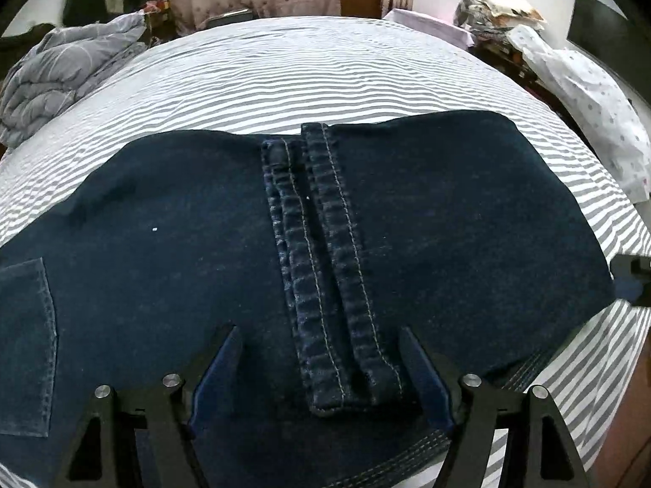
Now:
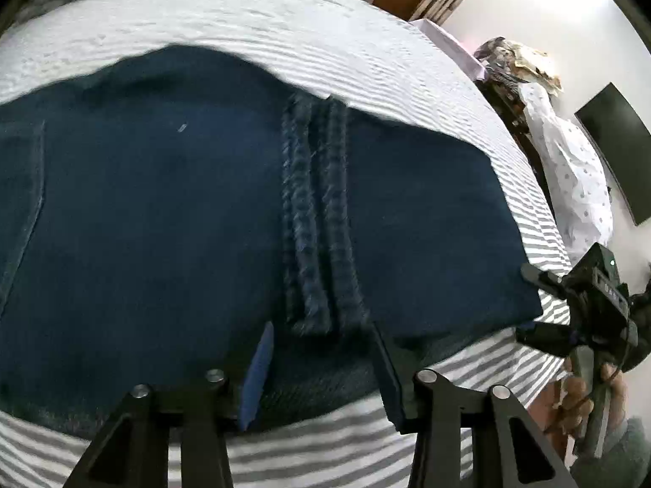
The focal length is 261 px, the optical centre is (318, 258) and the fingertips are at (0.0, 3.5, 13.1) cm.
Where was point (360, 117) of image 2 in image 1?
[346, 133]
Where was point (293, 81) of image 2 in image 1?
[265, 127]
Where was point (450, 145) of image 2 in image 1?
[465, 124]
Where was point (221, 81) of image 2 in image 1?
[178, 163]
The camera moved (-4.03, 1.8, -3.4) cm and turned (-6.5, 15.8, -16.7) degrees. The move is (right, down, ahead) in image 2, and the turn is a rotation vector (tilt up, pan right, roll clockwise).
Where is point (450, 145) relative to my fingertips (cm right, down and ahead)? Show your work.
Match in image 1: (465, 124)
Lens distortion: too large to triangulate
Estimated depth ≈ 23.6 cm
Right of the camera ≈ 14.2 cm
Down from the camera ≈ -12.1 cm
Offset = (right, down, depth) - fingertips = (14.2, -12.1, 23.6) - (0.0, 3.5, 13.1) = (14.2, -15.6, 10.5) cm
Between the fingers? no
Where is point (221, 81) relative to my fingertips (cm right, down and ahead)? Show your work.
Match in image 1: (178, 163)
Lens distortion: noticeable, but triangulation still works here
Without the rotation = (178, 163) rotated by (6.5, -15.8, 16.7) degrees = (104, 43)
Parallax in x = 104 - 221 = -117 px
Pixels from centre = 104 - 318 = -214 px
Depth = (focal length · move right - pixels from centre · move ahead) / parallax = (261 · (-4.03) - (-214) · (-3.4)) / (-117) = (-1051.83 - 727.6) / (-117) = -1779.43 / (-117) = 15.2 cm
Right of the camera ≈ -7.2 cm
Down from the camera ≈ -13.2 cm
Offset = (right, down, depth) - fingertips = (-7.2, -13.2, 15.2) - (0.0, 3.5, 13.1) = (-7.2, -16.7, 2.1) cm
Between the fingers? no
